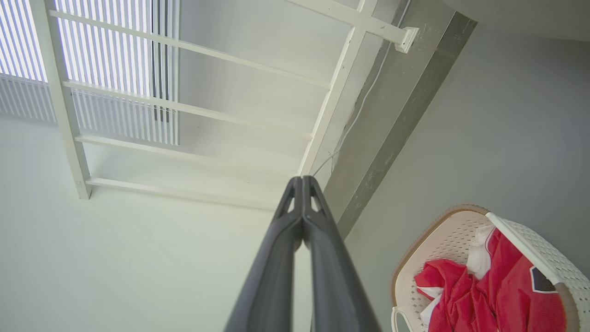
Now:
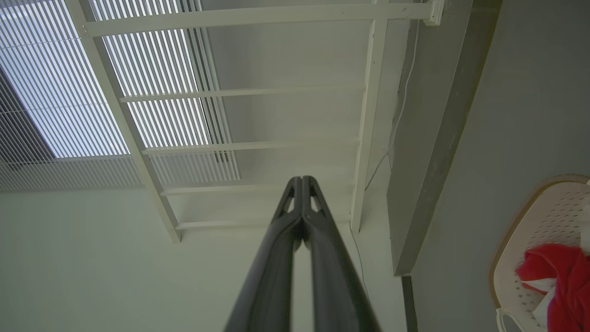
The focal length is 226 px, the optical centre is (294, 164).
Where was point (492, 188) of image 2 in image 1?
[410, 205]
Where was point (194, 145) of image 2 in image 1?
[131, 93]
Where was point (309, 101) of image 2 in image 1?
[272, 84]
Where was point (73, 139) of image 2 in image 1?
out of view
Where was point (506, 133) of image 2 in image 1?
[433, 162]
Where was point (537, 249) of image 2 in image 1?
[435, 262]
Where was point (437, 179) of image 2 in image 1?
[368, 189]
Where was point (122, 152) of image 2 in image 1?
[36, 77]
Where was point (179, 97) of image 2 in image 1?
[126, 32]
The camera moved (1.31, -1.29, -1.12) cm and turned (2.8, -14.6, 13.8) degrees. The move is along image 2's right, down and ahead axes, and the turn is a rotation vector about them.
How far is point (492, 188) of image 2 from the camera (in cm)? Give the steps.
Same point in image 1: (410, 205)
Lens distortion: too large to triangulate
Estimated depth ≈ 54.5 cm
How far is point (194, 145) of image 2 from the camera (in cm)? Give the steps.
Same point in image 1: (131, 93)
Lens distortion: small
Corrected for the turn = (131, 93) rotated by (-2.8, 14.6, -13.8) degrees = (198, 142)
Parallax in x = 198 − 194 = 4 px, too small to triangulate
Estimated depth ≈ 86.0 cm
